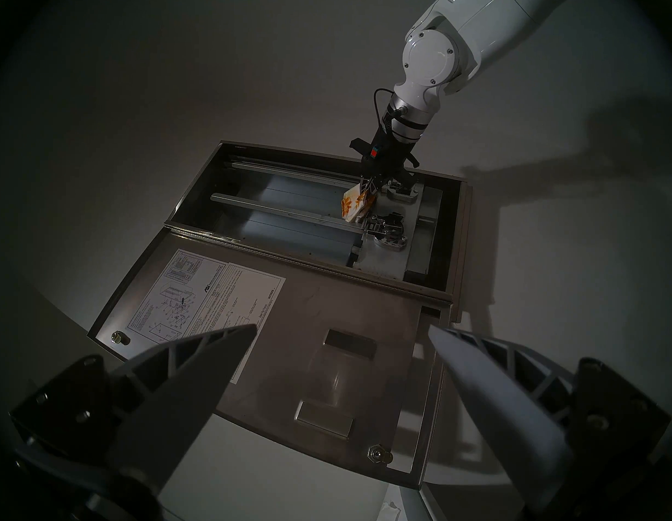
- Please report the distance between the lens and the spot at (x=484, y=458). No need to be exact. Tell me briefly.
- 390 mm, roughly.
- How far away from the viewer does the spot at (x=410, y=376) sit? No need to be exact. Tell me briefly.
- 464 mm from the camera.
- Need the farther of the spot at (x=408, y=479) and the spot at (x=402, y=37) from the camera. Answer in a sentence.
- That would be the spot at (x=402, y=37).
- How far back from the lens is the spot at (x=92, y=152)? No need to be exact. Answer in a sentence.
- I'd estimate 918 mm.
